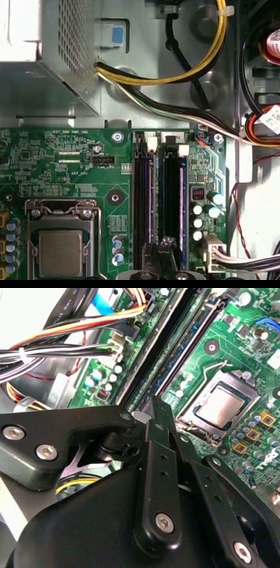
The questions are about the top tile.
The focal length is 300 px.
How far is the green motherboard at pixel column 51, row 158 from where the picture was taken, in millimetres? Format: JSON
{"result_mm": 210}

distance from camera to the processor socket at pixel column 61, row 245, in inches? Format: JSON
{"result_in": 8.0}

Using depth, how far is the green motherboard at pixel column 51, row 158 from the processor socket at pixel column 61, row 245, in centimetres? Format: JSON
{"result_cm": 6.0}

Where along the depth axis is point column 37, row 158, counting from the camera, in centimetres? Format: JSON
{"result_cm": 21.0}

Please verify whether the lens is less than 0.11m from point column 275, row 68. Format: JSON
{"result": false}

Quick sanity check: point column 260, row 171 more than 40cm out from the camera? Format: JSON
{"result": false}

